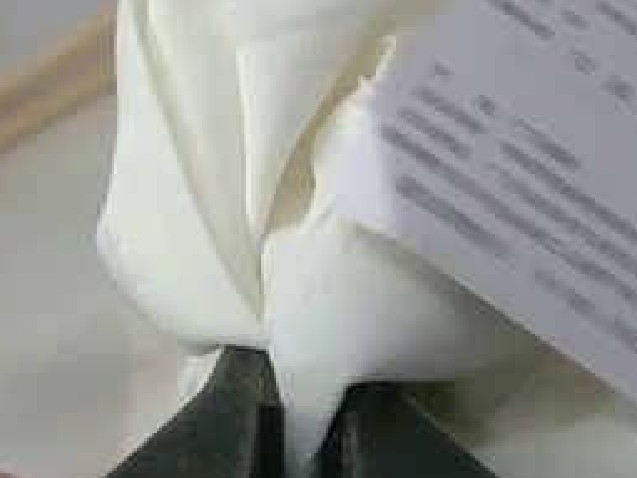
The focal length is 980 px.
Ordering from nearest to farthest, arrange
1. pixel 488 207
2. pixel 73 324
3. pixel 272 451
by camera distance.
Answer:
pixel 272 451 < pixel 488 207 < pixel 73 324

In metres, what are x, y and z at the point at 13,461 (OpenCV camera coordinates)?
(-0.166, 0.121, 0.530)

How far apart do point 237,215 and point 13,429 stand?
456 mm

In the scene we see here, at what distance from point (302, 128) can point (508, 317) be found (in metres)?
0.035

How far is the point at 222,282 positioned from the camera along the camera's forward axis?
122mm

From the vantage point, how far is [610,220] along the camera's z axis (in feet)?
0.381

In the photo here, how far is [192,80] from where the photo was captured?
0.414 feet

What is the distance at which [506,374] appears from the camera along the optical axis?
4.66 inches

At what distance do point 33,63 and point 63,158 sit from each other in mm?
58

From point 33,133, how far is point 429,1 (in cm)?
50.5

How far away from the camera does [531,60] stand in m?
0.123

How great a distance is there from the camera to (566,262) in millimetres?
113

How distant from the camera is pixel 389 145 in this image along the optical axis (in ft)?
0.375

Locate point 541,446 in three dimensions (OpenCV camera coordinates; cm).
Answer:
(2.7, 2.5, 11.7)

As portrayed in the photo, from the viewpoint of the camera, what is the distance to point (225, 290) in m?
0.122

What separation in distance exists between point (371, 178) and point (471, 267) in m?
0.015

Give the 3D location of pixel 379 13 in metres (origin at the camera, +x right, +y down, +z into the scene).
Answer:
(0.008, -0.029, 0.126)

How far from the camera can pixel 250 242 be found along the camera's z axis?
0.123 m

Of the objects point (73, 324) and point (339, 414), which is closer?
point (339, 414)

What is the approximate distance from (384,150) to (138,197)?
0.120ft

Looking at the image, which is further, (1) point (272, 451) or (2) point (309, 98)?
(2) point (309, 98)

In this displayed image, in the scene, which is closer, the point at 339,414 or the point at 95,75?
the point at 339,414

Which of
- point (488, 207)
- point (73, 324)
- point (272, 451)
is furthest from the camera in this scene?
point (73, 324)
